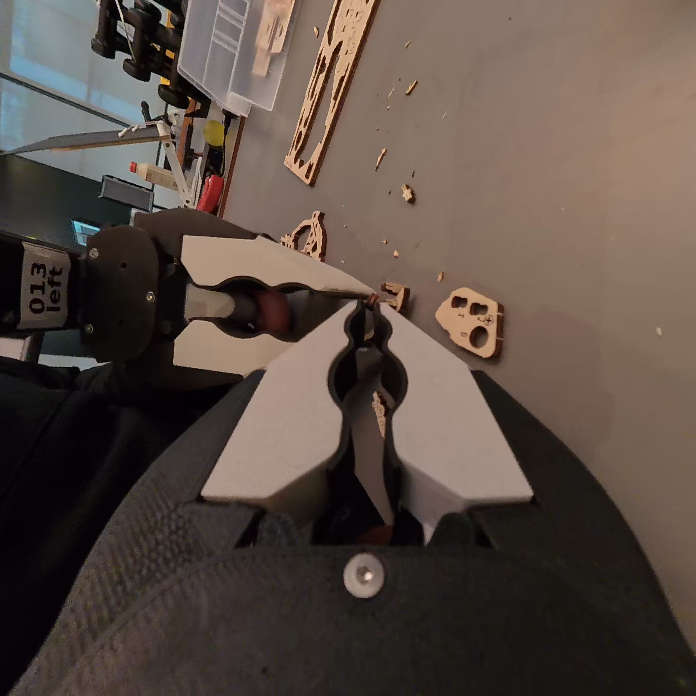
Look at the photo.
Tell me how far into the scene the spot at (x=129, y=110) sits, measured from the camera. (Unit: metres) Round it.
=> 3.99
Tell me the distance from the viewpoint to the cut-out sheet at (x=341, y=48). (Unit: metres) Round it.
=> 0.27
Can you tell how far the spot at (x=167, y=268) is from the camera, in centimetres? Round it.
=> 18
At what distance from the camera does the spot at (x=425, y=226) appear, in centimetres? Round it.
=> 16
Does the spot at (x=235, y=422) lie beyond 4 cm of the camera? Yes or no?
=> yes
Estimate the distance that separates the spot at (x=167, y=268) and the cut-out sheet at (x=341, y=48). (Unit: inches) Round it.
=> 9
